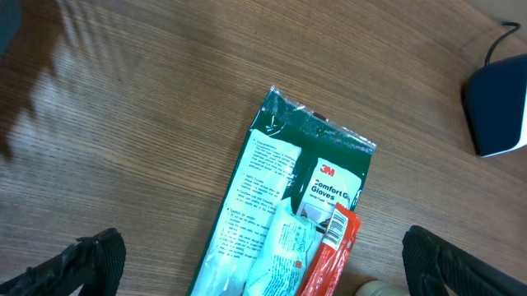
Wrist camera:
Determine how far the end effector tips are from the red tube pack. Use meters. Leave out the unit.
0.146

